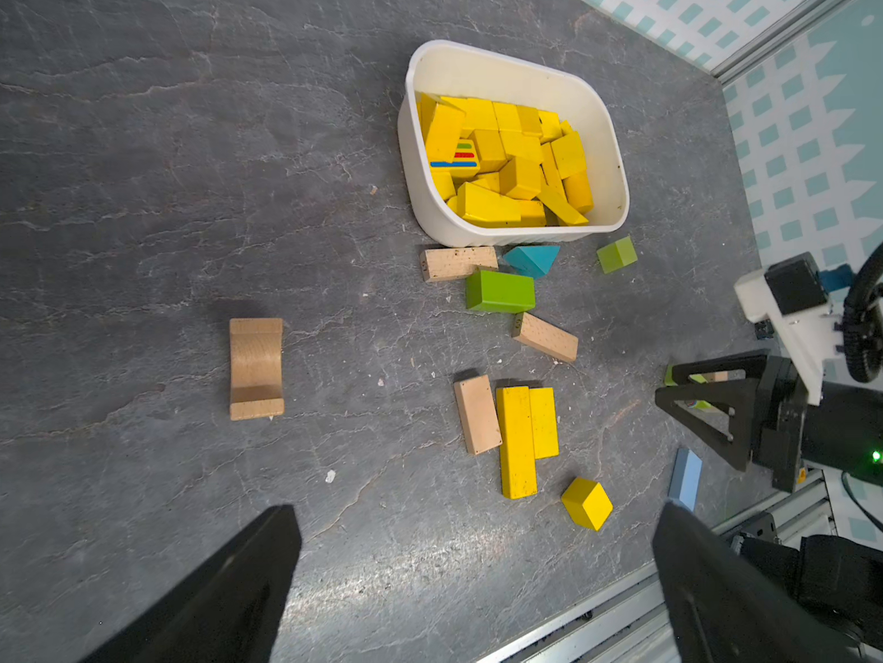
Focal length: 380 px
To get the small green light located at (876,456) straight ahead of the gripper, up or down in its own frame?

Down.

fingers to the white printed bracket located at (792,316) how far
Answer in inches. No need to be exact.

Around 11 inches.

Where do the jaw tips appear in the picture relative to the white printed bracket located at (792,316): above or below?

Below.

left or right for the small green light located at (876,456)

Right.

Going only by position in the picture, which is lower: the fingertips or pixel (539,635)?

Pixel (539,635).

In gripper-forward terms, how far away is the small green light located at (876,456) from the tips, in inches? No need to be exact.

Around 5 inches.

